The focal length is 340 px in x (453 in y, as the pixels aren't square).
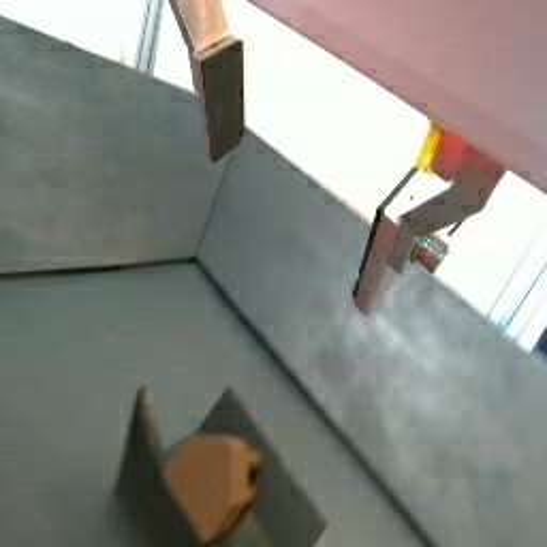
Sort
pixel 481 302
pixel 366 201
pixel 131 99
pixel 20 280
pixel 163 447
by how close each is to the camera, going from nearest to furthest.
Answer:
pixel 163 447, pixel 20 280, pixel 131 99, pixel 481 302, pixel 366 201

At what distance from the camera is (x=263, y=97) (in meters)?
0.706

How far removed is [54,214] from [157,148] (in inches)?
6.27

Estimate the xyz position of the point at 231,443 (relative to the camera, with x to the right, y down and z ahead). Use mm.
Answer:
(-20, 72, 190)

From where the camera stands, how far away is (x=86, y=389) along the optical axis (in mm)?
290

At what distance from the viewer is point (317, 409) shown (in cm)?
40.3

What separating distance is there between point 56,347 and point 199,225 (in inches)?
10.24

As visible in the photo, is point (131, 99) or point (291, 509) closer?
point (291, 509)

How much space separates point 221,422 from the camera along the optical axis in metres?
0.300

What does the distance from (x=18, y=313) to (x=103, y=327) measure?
75 millimetres

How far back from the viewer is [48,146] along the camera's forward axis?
37.0 centimetres

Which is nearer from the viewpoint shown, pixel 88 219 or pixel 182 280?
pixel 88 219

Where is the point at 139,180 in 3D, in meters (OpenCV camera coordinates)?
(-0.172, -0.097, 0.452)

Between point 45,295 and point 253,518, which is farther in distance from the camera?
point 45,295

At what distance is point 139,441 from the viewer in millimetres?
218

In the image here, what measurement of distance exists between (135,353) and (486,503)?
1.215 feet

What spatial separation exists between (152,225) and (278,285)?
0.607 feet

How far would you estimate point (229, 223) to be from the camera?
0.528 meters

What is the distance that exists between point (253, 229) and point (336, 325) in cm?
17.2

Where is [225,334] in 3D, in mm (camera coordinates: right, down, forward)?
(-53, 57, 430)

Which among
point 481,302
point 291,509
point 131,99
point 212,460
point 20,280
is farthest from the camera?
point 481,302

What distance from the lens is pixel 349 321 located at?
1.410 feet

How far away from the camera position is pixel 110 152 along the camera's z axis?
422 mm
